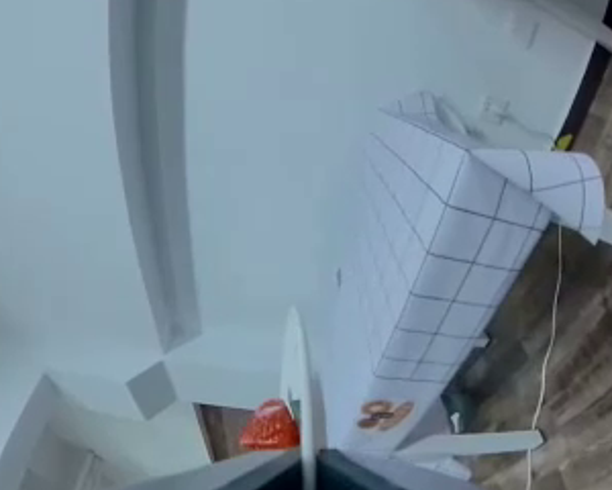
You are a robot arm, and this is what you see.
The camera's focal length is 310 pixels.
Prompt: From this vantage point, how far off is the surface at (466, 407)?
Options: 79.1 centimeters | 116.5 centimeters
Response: 116.5 centimeters

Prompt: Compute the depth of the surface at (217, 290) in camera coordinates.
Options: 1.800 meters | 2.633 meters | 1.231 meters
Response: 1.231 meters

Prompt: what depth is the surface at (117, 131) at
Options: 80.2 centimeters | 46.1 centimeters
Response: 80.2 centimeters

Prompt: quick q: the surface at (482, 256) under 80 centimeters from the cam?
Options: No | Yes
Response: Yes

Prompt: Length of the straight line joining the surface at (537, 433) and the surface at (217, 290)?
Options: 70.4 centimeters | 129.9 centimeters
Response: 129.9 centimeters

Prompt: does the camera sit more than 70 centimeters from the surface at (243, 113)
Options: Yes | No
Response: Yes

